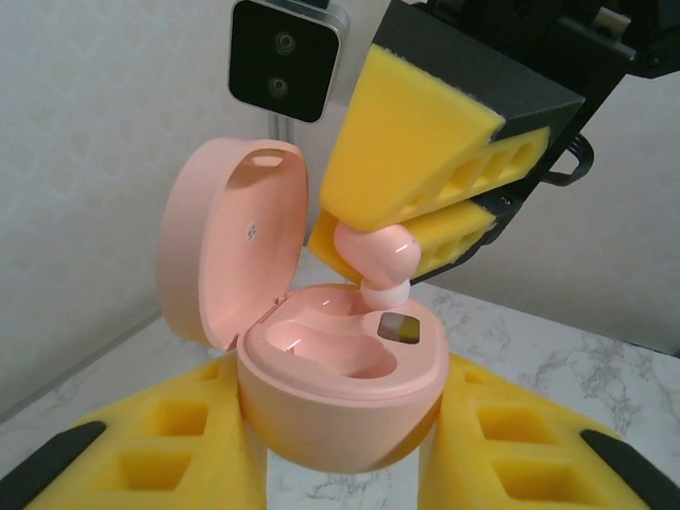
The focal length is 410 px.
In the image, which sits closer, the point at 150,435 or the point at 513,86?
the point at 150,435

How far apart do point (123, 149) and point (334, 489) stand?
0.462 m

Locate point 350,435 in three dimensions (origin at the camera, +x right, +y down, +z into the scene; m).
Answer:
(0.002, 0.028, 0.063)

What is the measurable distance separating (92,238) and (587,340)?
68.7 cm

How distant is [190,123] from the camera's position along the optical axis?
604mm

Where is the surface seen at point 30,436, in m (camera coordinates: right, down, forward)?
(-0.326, 0.192, 0.434)

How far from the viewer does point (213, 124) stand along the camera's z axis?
0.644 m

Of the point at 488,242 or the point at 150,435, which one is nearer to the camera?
the point at 150,435

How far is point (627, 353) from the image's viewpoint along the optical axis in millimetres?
574

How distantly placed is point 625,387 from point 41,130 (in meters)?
0.742

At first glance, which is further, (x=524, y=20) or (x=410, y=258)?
(x=524, y=20)

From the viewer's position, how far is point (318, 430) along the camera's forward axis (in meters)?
0.064

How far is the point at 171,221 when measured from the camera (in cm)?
6.3

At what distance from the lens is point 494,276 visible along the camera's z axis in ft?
2.361

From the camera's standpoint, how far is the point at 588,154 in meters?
0.141

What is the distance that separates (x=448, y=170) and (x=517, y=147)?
0.025 meters

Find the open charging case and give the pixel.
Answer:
(340,372)

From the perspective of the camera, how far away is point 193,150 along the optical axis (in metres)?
0.623
